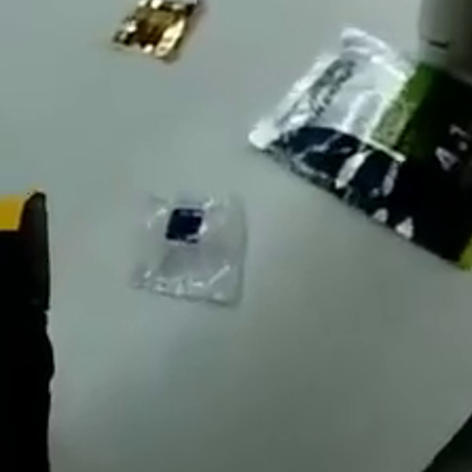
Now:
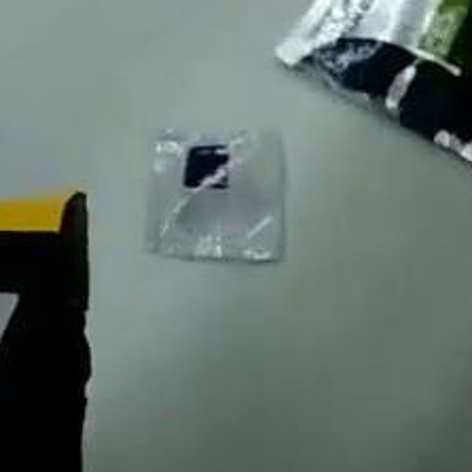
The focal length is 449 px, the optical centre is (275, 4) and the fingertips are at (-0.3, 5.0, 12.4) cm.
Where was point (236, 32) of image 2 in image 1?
[218, 118]
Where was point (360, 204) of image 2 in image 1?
[307, 265]
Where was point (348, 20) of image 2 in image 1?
[312, 111]
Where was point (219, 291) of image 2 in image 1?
[188, 326]
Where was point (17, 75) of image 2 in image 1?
[38, 139]
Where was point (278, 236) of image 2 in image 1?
[236, 283]
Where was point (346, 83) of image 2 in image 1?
[305, 166]
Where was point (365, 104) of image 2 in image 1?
[319, 184]
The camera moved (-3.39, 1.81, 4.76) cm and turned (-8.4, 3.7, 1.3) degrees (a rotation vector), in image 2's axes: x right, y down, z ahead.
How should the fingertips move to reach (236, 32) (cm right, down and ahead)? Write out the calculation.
Match in image 1: (218, 118)
Lens distortion: small
With the camera's turn undone = (218, 118) rotated by (8.4, -3.7, -1.3) degrees = (192, 52)
Parallax in x = 192 - 236 = -44 px
Pixels from centre = 192 - 275 = -83 px
Depth = (focal length * move right - pixels from centre * move ahead) / parallax = (449 * (-3.39) - (-83) * 4.76) / (-44) = (-1522.11 - (-395.08)) / (-44) = -1127.03 / (-44) = 25.6 cm
Right of the camera = (x - centre x) * depth / focal length = (236 - 275) * 25.6 / 449 = -2.2 cm
Down from the camera = (y - centre y) * depth / focal length = (32 - 4) * 25.6 / 449 = 1.6 cm
From the fingertips = (right, down, depth) - fingertips = (-2.2, 1.6, 25.6) - (-0.3, 5.0, 12.4) = (-1.9, -3.4, 13.2) cm
Between the fingers? no
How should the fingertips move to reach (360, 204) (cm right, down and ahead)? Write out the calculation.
Match in image 1: (307, 265)
Lens distortion: significant, but it mostly cancels in the depth
With the camera's turn undone = (307, 265) rotated by (8.4, -3.7, -1.3) degrees = (281, 182)
Parallax in x = 281 - 360 = -79 px
Pixels from centre = 281 - 275 = 6 px
Depth = (focal length * move right - pixels from centre * move ahead) / parallax = (449 * (-3.39) - 6 * 4.76) / (-79) = (-1522.11 - 28.56) / (-79) = -1550.67 / (-79) = 19.6 cm
Right of the camera ≈ 4.1 cm
Down from the camera ≈ 9.5 cm
From the fingertips = (right, down, depth) - fingertips = (4.1, 9.5, 19.6) - (-0.3, 5.0, 12.4) = (4.4, 4.5, 7.2) cm
Between the fingers? no
